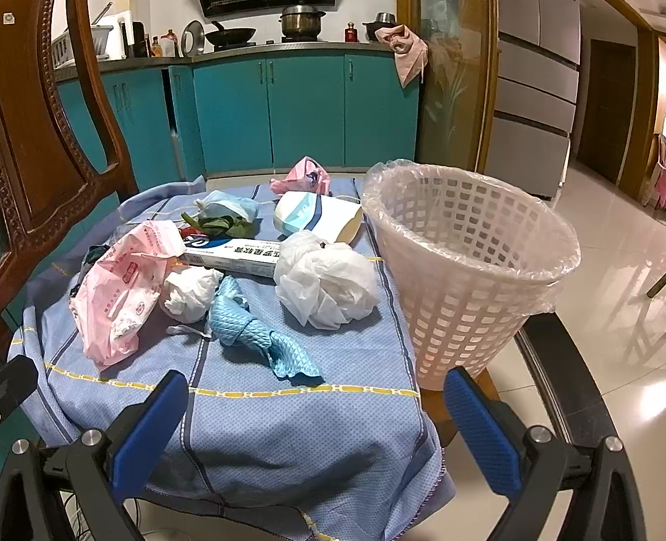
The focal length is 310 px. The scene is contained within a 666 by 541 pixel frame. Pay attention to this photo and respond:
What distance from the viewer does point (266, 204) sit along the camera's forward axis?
0.432 m

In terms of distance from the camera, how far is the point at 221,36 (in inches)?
52.02

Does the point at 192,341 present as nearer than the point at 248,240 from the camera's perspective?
Yes

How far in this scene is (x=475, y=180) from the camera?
426 mm

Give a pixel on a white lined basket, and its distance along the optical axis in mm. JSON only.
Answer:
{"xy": [466, 270], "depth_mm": 239}

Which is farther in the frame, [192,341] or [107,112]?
[107,112]

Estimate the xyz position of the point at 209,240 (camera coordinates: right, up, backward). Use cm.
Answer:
(-12.9, 3.3, -30.5)

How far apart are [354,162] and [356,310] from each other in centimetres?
163.1

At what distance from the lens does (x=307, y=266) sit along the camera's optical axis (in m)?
0.217

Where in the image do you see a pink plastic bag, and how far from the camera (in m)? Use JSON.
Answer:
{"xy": [122, 285], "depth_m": 0.217}

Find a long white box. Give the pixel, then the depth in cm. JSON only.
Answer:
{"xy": [237, 255], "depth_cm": 27.9}

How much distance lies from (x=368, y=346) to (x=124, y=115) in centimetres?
114.9

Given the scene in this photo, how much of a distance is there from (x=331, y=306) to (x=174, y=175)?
4.567 feet

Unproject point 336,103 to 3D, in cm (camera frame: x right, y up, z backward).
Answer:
(2.7, 90.8, -149.6)

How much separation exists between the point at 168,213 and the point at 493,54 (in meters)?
1.105

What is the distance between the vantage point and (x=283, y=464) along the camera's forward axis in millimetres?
171

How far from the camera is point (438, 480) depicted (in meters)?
0.167

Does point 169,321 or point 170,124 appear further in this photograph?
point 170,124

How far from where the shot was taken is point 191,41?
4.756 ft

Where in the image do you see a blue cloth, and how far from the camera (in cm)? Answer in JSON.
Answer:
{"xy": [272, 429], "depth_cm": 17.1}

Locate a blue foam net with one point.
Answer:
(257,335)

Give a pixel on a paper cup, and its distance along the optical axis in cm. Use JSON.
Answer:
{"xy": [316, 215], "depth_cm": 33.3}

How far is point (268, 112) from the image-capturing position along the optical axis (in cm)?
150.4
